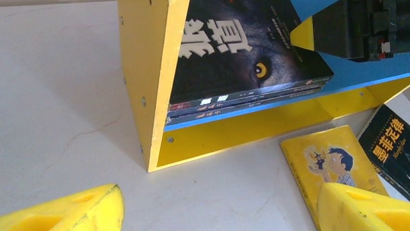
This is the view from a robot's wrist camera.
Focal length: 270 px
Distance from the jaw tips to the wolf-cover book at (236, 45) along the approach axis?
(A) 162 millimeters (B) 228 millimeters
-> B
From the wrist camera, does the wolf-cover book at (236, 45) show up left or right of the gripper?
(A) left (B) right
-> B
